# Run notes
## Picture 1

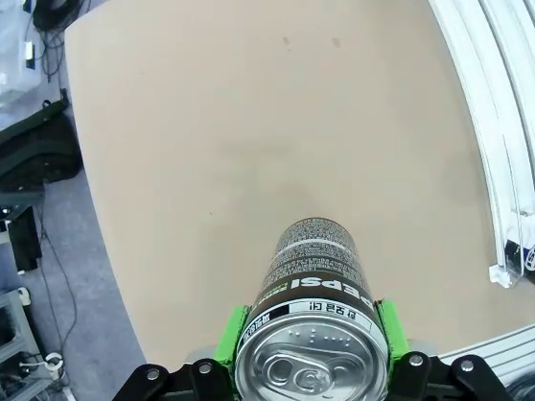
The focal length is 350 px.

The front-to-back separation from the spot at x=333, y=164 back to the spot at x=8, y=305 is 1.092 m.
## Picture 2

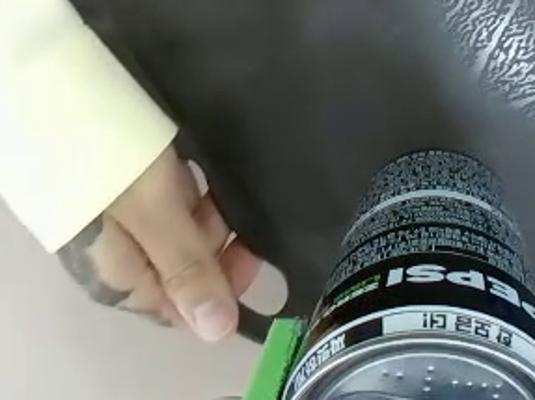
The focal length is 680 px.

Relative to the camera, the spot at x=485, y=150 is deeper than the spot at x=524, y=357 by 0.178 m.
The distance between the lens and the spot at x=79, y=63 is 0.247 m.
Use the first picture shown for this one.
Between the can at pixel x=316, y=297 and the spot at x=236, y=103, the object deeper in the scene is the spot at x=236, y=103.
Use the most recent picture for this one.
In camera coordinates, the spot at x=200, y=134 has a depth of 0.299 m.
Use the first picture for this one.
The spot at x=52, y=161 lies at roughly 1.295 m from the camera.
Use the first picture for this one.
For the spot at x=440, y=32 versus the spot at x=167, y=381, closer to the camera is the spot at x=167, y=381.
